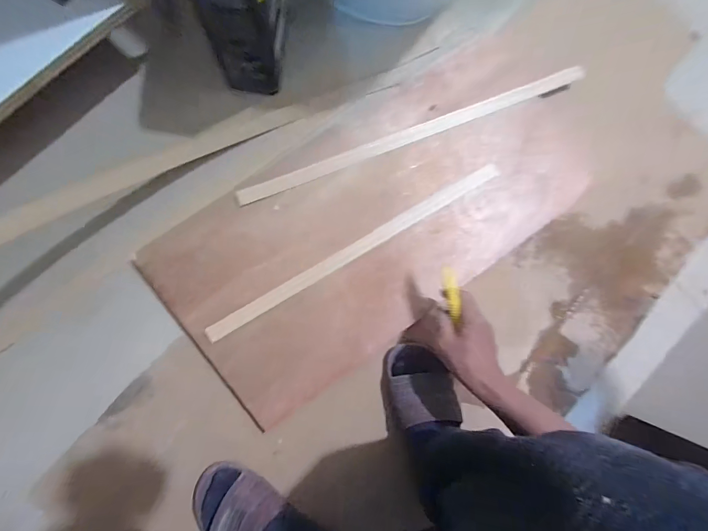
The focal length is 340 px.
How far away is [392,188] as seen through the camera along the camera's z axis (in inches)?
21.70

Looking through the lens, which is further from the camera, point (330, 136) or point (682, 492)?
point (330, 136)

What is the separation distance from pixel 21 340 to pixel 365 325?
1.734 ft

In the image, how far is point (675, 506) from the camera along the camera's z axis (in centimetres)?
15.6

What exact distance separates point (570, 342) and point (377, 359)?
34.2 centimetres

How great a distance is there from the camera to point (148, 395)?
0.513 meters

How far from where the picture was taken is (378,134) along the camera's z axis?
0.554 m

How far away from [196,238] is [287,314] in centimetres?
18.1

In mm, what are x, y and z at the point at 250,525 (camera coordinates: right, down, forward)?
(-141, 356, 463)

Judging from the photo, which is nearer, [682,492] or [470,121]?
[682,492]

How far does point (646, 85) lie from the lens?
61.8cm

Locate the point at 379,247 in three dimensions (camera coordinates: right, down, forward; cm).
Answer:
(4.1, -2.9, 54.0)

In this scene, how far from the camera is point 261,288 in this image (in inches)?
20.62

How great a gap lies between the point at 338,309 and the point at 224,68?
0.396 metres

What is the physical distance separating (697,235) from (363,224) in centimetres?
62.0

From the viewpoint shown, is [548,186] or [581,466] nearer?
[581,466]

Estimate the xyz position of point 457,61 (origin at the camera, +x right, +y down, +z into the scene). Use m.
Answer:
(0.171, -0.337, 0.560)

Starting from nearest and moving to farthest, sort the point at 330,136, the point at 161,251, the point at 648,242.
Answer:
the point at 161,251
the point at 330,136
the point at 648,242

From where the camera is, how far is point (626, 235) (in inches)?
24.18

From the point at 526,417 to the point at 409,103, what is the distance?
48.2 centimetres

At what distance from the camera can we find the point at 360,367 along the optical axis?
1.825 ft

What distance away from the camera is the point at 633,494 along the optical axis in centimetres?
16.5

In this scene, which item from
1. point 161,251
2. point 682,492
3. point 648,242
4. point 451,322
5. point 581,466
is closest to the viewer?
point 682,492
